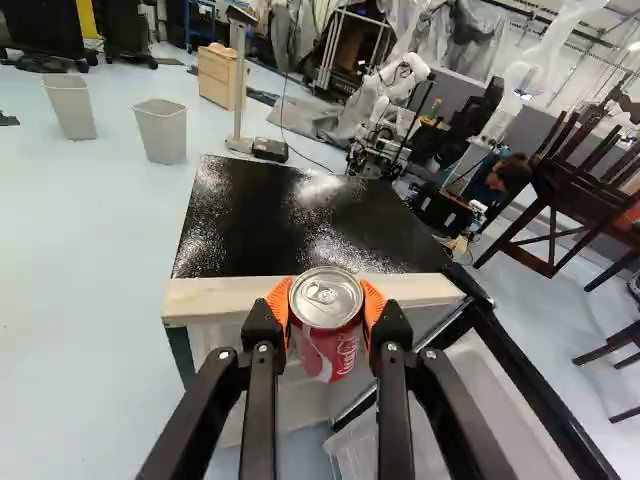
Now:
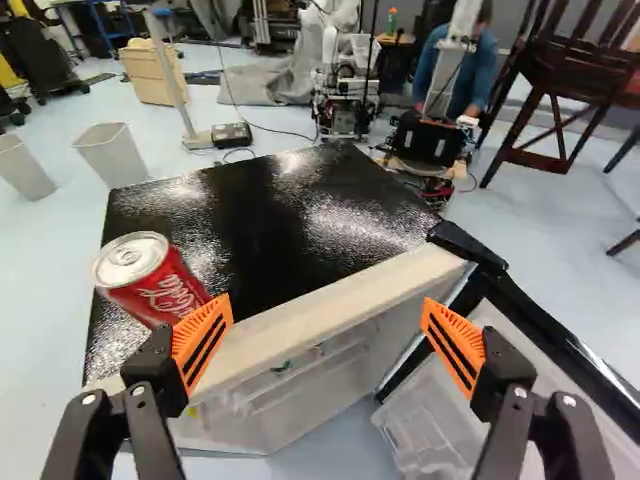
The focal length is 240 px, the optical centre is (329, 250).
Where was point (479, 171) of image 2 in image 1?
[476, 252]
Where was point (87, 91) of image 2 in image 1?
[154, 68]
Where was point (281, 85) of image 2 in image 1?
[326, 125]
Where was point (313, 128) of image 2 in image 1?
[343, 168]
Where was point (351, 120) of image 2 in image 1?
[378, 173]
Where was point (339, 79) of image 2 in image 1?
[378, 138]
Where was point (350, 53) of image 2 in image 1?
[393, 121]
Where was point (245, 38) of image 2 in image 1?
[307, 78]
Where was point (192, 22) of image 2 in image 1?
[265, 48]
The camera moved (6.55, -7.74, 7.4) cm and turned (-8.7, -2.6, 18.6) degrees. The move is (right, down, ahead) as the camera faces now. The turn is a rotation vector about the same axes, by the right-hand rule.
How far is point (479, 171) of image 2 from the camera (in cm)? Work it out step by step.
In image 1: (476, 252)
Lens distortion: small
Corrected for the turn = (476, 252) rotated by (8.7, 2.6, -18.6) degrees = (482, 164)
Disparity in y = 164 − 171 = -7 px, too small to triangulate
Depth ≈ 198.6 cm
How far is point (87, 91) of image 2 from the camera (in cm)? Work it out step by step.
In image 1: (154, 68)
Lens distortion: too large to triangulate
Depth ≈ 325.1 cm
